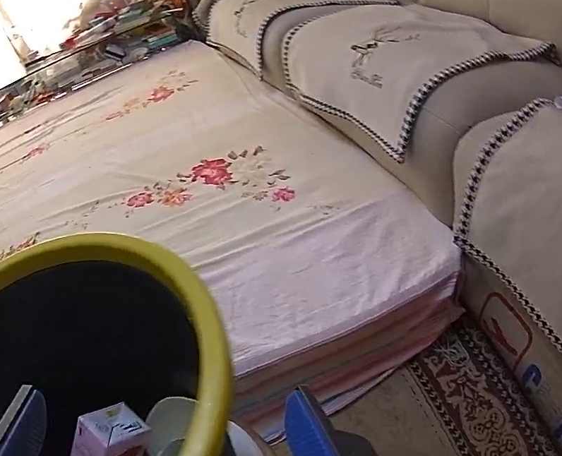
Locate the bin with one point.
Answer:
(56, 410)

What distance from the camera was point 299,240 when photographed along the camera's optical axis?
91.1cm

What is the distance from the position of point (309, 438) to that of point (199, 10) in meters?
1.977

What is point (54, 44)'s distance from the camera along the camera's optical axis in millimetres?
2210

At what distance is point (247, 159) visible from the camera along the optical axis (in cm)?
118.0

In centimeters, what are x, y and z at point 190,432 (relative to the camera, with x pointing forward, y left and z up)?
(15.9, 3.4, -8.2)

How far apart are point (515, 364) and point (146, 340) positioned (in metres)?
0.762

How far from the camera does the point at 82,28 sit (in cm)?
220.5

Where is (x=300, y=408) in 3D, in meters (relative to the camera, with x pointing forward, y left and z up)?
(0.104, -0.006, -0.045)

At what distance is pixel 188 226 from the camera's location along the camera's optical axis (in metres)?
1.004

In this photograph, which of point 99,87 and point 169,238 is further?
point 99,87

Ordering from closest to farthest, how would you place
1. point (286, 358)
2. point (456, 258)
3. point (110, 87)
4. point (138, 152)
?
point (286, 358) → point (456, 258) → point (138, 152) → point (110, 87)

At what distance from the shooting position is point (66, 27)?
7.199 ft

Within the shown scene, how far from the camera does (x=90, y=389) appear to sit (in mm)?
317

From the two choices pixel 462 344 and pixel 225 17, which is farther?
pixel 225 17

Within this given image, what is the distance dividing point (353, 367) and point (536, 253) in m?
0.411

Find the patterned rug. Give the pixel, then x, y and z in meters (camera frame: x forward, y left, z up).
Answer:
(493,431), at (0.730, -0.455, -0.373)

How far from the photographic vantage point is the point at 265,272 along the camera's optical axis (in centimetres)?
85.8

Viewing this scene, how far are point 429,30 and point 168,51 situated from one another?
160.5 centimetres
